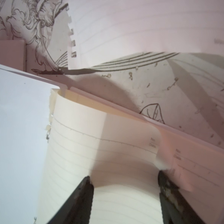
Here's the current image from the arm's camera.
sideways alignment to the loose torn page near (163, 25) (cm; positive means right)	2.6
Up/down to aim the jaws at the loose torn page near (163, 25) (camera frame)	up
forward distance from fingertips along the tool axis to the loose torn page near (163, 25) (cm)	4.4
